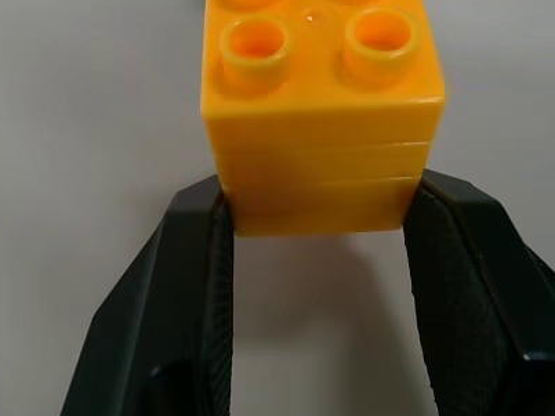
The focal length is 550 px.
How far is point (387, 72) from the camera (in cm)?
7.4
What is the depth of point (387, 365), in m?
0.094
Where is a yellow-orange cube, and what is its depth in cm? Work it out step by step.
Pixel: (325, 94)
Edge pixels: (202, 89), (440, 76)
Size in pixels = √((440 - 202)² + (89 - 76)²) = 238 px
Actual size ≈ 3.4 cm
Depth = focal length × actual size / size in pixels = 550 × 3.4 / 238 = 7.9 cm
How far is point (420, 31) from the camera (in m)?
0.076
